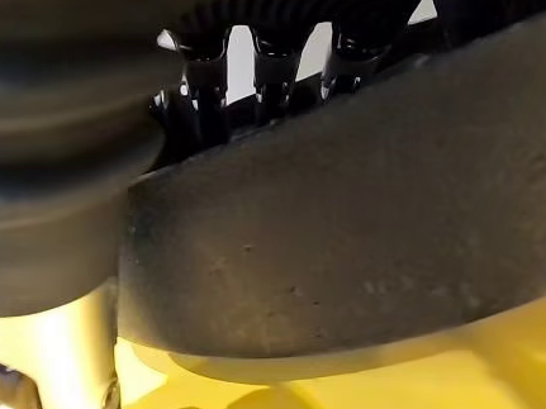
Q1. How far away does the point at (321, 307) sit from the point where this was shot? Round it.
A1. 3 inches

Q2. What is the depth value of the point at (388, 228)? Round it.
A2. 3 inches

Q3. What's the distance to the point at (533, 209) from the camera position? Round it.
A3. 3 inches

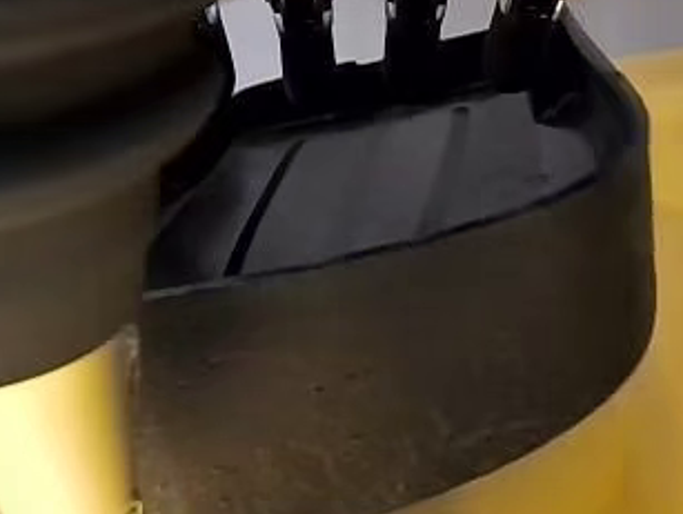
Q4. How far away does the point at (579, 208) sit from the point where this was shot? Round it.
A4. 4 inches

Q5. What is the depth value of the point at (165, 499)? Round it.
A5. 5 inches

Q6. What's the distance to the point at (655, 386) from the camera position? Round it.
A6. 7 inches

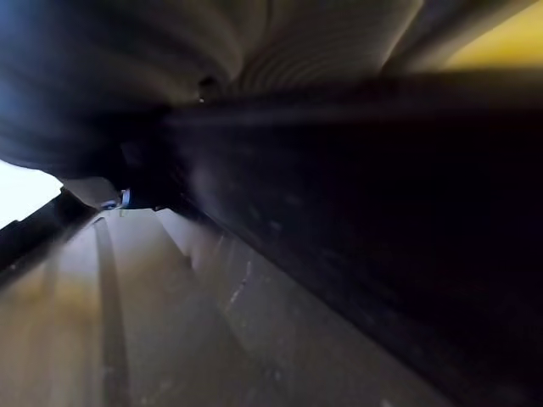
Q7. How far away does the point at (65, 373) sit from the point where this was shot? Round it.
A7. 3 inches

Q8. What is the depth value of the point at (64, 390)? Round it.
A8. 3 inches

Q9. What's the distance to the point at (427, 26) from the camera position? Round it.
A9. 3 inches

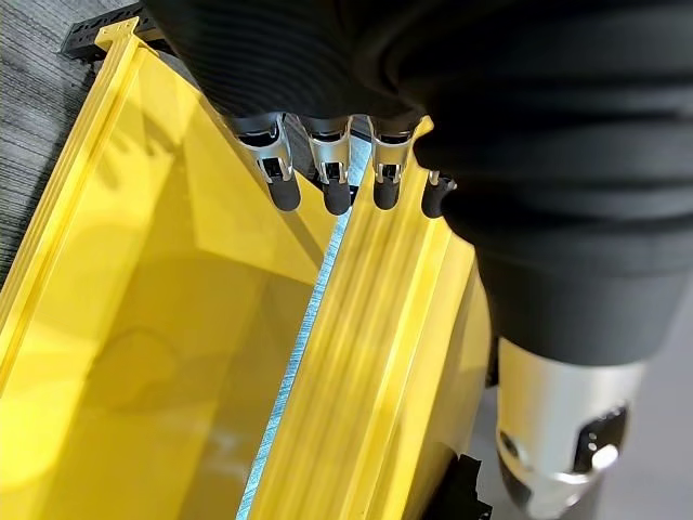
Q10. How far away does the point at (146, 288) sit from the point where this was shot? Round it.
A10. 14 inches

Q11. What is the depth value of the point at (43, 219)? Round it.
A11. 11 inches

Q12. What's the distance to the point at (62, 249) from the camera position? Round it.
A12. 11 inches

